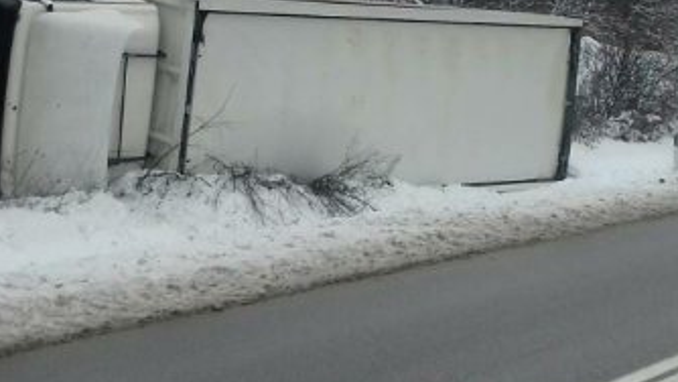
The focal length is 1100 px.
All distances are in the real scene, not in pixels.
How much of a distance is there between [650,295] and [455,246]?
1.96m

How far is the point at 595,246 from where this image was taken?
33.0 ft

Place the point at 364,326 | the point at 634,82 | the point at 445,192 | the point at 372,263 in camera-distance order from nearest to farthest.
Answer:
1. the point at 364,326
2. the point at 372,263
3. the point at 445,192
4. the point at 634,82

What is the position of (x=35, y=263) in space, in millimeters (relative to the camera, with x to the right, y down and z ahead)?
(-2141, 502, 7812)

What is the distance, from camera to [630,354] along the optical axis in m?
6.57

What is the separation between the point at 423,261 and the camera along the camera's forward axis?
9.08 m

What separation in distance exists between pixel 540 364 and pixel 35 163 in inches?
188

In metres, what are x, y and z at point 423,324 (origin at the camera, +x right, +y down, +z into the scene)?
(0.54, 0.85, 7.14)

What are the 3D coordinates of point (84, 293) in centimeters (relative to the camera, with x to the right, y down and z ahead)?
(-166, 66, 723)

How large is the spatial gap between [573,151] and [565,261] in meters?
6.24

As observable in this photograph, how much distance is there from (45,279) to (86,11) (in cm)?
276

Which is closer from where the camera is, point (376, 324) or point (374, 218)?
point (376, 324)

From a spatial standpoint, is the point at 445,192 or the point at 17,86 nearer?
the point at 17,86

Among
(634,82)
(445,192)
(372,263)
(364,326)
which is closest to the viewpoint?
(364,326)

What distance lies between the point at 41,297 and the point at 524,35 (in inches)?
296

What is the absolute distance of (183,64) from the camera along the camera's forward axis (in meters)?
10.1

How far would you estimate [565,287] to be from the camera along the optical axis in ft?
27.4

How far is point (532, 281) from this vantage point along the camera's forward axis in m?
8.53

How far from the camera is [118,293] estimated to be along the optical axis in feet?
24.0

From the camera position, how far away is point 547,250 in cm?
980

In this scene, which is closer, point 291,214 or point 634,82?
point 291,214

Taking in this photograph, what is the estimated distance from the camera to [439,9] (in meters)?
12.4

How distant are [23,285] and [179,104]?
10.6ft
